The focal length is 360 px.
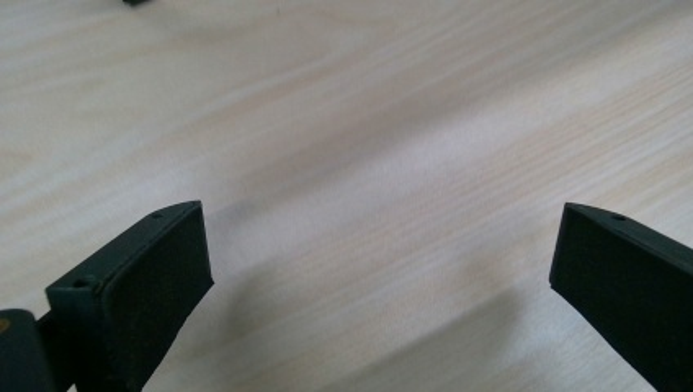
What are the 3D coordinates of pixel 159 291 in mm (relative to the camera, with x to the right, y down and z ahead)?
(-34, 17, 65)

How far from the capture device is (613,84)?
137 millimetres

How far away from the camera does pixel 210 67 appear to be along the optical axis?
0.140m

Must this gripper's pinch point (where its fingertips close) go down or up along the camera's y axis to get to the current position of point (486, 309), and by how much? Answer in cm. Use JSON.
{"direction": "down", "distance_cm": 2.7}

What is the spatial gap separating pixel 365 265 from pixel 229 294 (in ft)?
0.139

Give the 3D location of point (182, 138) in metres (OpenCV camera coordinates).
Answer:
(-0.060, -0.021, 0.128)

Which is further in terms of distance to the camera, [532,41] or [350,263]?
[532,41]

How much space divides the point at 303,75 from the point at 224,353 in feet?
0.331

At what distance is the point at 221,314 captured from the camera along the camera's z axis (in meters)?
0.106

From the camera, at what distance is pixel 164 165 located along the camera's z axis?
12.4 centimetres

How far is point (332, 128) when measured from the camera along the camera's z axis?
130 millimetres

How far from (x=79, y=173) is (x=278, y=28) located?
3.67 inches

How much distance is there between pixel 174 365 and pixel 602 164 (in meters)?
0.154

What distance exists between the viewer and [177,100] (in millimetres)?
134

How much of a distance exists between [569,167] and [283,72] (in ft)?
0.364

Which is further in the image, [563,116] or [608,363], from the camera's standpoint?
[563,116]

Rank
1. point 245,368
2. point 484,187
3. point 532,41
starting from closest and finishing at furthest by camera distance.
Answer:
point 245,368, point 484,187, point 532,41

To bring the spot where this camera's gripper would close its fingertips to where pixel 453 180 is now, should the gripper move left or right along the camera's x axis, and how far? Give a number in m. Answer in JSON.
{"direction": "right", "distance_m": 0.027}

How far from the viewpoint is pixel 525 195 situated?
12.0 cm

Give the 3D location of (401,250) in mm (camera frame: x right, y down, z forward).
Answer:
(17, 17, 113)

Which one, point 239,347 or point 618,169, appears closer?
point 239,347

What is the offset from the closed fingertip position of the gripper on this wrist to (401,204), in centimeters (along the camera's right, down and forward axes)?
(0.9, -0.5, 0.5)

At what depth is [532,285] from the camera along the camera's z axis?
0.109 meters

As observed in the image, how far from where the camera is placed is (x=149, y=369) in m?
0.063

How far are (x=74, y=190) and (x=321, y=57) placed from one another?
3.97 inches

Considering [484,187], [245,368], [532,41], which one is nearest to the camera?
[245,368]

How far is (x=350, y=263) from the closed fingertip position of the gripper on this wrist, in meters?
0.016
